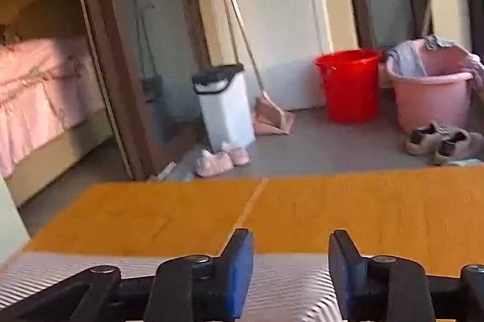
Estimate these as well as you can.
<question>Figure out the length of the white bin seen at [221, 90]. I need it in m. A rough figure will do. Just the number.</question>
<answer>0.4</answer>
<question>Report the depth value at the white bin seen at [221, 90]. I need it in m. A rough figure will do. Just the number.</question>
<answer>1.9</answer>
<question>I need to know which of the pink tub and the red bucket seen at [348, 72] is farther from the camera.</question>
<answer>red bucket</answer>
